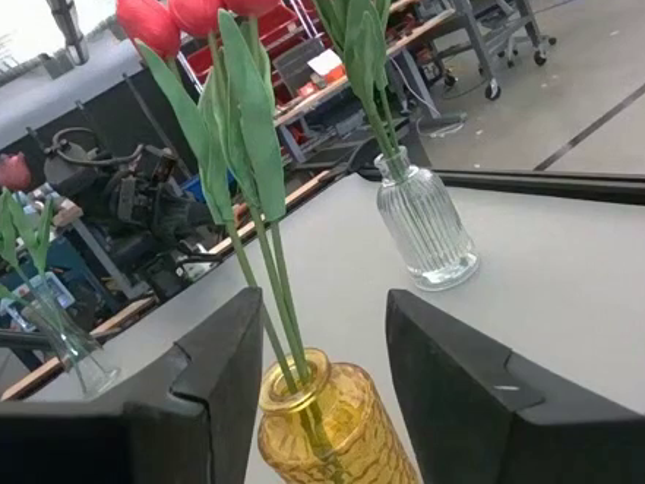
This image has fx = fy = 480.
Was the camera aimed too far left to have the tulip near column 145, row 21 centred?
No.
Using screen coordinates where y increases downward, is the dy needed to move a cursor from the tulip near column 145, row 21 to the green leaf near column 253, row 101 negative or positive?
Positive.
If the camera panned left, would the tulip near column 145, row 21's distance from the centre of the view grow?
No.
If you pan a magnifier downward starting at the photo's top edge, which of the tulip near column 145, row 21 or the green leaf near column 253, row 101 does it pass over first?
The tulip.
